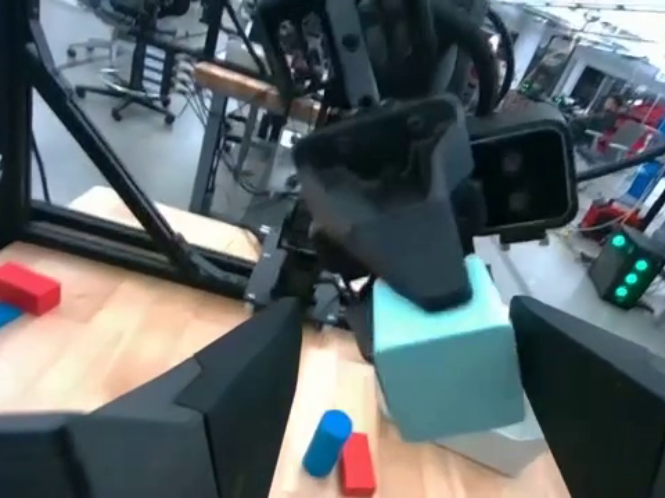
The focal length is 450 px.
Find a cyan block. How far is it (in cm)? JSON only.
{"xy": [446, 364], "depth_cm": 9.4}
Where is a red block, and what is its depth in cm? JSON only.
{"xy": [22, 288], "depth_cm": 44.2}
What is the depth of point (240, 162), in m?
2.452
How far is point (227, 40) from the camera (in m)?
1.878
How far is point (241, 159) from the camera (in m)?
2.470
